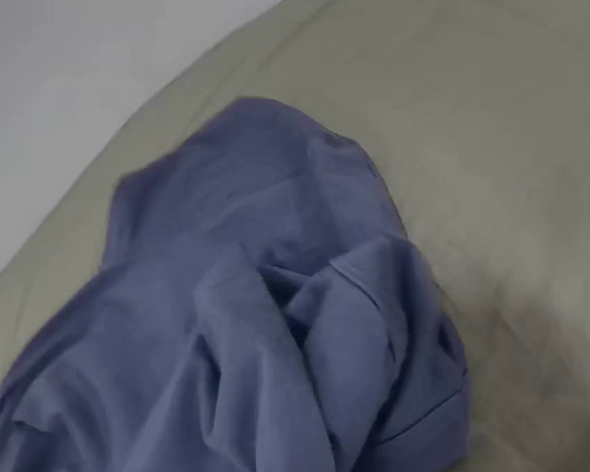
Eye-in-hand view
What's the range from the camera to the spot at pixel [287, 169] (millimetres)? about 228 millimetres
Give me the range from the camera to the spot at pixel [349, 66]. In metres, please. about 0.295 metres
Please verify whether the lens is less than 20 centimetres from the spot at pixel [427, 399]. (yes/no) yes
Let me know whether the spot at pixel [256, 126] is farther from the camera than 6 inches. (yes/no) yes
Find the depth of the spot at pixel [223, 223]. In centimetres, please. about 22.8 centimetres
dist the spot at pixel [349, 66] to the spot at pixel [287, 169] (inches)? about 4.9 inches
